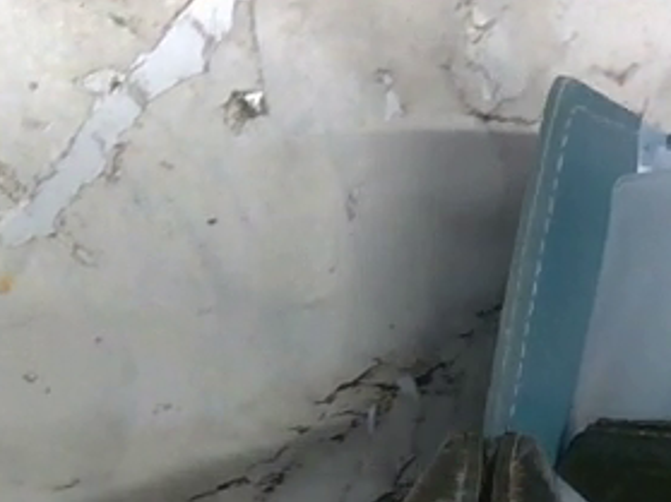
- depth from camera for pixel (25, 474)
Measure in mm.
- About 143 mm
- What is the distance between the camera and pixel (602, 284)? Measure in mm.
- About 171 mm
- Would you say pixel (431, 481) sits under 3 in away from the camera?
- No
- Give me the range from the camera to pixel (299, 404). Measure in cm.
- About 17.1 cm
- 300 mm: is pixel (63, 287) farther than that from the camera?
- No
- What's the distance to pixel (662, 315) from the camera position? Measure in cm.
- About 19.5 cm
